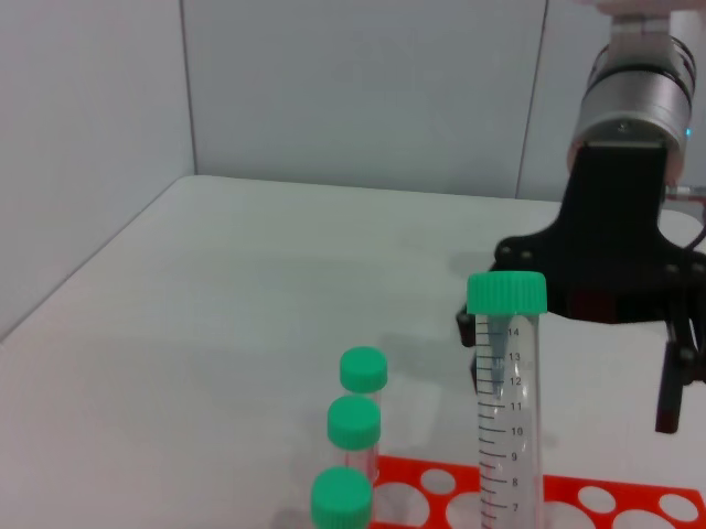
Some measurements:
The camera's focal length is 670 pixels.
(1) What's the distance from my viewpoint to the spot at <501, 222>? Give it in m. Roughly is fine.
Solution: 0.71 metres
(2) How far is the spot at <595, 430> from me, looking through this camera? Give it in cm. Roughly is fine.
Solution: 43 centimetres
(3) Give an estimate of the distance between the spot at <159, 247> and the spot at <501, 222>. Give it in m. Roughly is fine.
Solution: 0.35 metres
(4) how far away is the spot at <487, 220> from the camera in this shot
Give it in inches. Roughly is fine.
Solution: 28 inches
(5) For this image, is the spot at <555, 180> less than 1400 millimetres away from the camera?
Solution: yes
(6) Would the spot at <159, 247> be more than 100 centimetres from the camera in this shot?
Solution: no
